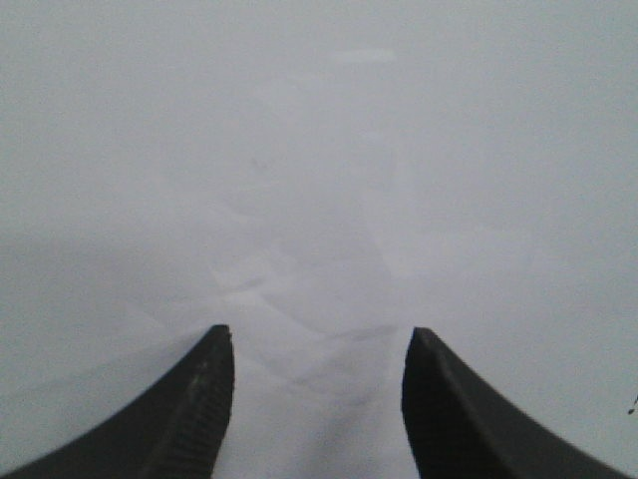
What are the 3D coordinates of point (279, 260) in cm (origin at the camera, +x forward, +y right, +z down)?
(12.5, -1.0, 1.0)

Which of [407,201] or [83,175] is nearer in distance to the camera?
[83,175]

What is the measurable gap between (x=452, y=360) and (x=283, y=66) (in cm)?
8.3

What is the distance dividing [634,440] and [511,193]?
91 millimetres

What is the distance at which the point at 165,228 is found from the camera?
118 mm

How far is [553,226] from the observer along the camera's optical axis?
147 millimetres

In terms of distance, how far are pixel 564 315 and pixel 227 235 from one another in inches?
3.91

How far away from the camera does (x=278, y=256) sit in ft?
0.41

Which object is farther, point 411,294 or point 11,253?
point 411,294

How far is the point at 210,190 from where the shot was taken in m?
0.12

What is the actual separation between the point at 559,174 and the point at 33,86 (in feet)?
0.47

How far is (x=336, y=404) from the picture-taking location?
131mm

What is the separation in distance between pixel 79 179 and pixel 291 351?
6.6 centimetres

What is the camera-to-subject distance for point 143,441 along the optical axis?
6.8 cm

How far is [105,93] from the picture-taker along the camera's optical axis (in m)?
0.12

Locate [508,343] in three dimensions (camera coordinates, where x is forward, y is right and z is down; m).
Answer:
(0.141, 0.054, 0.035)

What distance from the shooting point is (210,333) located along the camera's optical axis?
105mm

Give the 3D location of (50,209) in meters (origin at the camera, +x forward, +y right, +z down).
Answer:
(0.110, -0.060, -0.002)

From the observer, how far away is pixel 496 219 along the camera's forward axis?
0.14 metres

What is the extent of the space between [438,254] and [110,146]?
89 millimetres
